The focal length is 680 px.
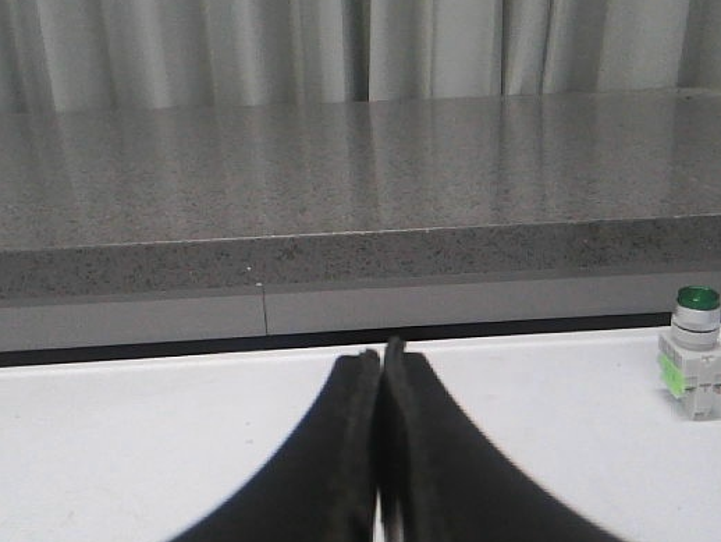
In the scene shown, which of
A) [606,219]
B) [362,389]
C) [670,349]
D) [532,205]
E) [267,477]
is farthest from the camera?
[532,205]

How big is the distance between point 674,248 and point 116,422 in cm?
42.2

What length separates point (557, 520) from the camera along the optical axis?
6.9 centimetres

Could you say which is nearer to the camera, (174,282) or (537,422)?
(537,422)

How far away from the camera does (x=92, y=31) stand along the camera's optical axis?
1047 millimetres

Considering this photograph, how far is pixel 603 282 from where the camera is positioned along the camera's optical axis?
0.539 meters

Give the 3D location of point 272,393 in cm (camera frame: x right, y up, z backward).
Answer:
(-6.3, -8.8, -49.6)

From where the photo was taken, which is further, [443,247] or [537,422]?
[443,247]

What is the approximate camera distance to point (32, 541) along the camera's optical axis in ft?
1.240

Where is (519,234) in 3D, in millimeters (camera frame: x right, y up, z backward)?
(120, 27, -512)

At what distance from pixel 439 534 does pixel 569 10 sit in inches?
43.06

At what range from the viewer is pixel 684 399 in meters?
0.434

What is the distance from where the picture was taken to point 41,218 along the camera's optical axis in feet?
1.923

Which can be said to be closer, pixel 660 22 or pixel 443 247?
pixel 443 247

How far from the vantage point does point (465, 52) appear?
1.047 metres

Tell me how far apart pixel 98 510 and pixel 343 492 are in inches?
14.47

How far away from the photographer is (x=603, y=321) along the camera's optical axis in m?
0.552

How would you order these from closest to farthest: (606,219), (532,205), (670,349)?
(670,349) < (606,219) < (532,205)

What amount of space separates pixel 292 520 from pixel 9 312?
535mm

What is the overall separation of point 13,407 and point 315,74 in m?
0.724

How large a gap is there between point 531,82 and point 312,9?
0.362 m

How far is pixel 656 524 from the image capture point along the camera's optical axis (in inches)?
14.14

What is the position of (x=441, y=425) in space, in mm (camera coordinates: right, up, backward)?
(11, -21, -93)
